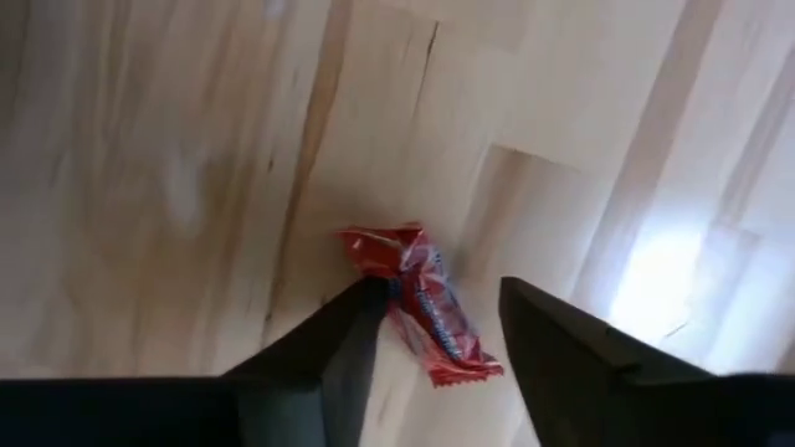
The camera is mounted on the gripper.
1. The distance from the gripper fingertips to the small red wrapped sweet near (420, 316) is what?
1.0 cm
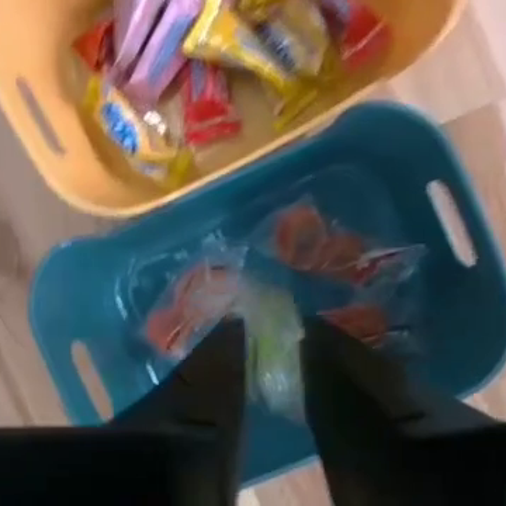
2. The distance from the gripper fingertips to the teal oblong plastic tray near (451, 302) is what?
9.3 cm
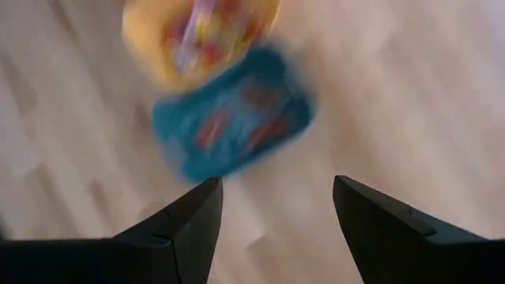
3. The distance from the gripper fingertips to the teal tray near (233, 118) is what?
21.3 cm
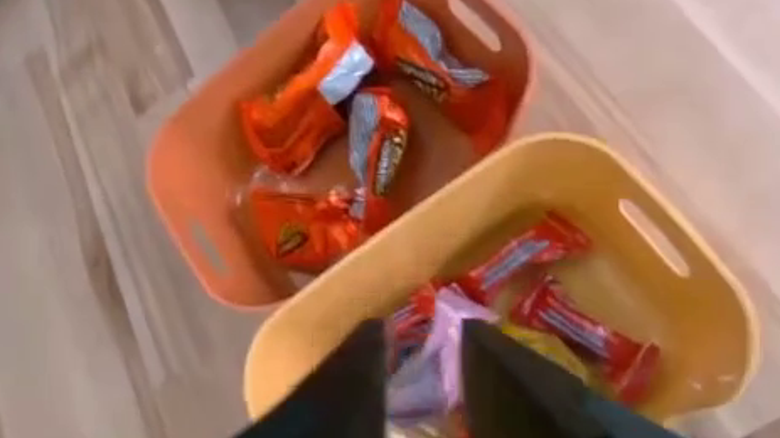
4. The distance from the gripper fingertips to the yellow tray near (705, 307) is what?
11.8 cm
